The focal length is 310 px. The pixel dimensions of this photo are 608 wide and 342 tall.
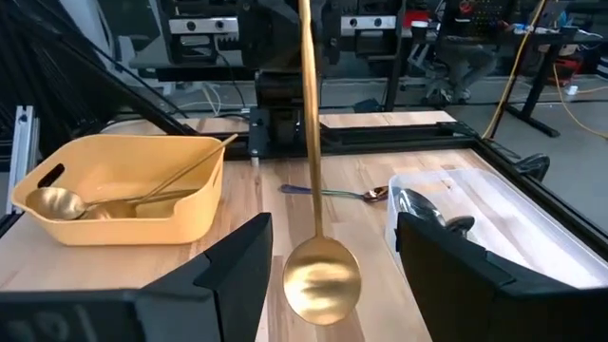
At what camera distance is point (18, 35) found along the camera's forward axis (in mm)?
387

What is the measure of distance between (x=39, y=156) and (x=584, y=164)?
9.965 ft

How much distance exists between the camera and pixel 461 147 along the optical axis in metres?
0.59

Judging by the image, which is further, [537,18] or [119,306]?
[537,18]

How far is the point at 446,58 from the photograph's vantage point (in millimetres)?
3033

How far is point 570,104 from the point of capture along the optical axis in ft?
10.80

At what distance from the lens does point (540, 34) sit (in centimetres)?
216.3

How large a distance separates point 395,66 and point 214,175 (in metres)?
2.40

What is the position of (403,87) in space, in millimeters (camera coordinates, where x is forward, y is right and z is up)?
(3449, 1045, 929)

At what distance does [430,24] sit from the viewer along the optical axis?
2.08m

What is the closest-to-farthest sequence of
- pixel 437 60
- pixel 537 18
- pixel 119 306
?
pixel 119 306, pixel 537 18, pixel 437 60

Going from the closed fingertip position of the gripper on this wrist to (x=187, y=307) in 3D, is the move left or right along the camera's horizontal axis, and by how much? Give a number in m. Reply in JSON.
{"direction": "left", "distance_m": 0.029}

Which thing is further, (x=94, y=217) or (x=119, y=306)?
(x=94, y=217)

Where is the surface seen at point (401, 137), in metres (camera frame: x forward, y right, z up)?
(0.600, 0.178, 0.065)

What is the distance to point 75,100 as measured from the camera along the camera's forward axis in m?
0.47

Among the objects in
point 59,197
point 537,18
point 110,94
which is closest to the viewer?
point 59,197

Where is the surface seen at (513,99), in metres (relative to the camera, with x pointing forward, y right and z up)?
(3.172, 2.112, 0.742)

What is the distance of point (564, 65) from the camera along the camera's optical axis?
11.212 feet

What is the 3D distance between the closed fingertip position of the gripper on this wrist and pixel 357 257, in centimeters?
27.2

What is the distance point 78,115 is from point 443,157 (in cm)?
62.5

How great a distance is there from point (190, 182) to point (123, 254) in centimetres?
13.0

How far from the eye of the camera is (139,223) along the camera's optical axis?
1.104 feet

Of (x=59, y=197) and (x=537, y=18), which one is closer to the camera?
(x=59, y=197)

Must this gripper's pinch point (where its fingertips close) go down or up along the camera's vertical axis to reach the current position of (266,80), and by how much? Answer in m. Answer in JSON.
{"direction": "up", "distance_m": 0.156}

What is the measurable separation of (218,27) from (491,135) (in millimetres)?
2589

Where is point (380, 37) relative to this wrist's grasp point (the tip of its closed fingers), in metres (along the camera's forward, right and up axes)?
(0.146, 0.048, 0.129)

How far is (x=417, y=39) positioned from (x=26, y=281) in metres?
2.29
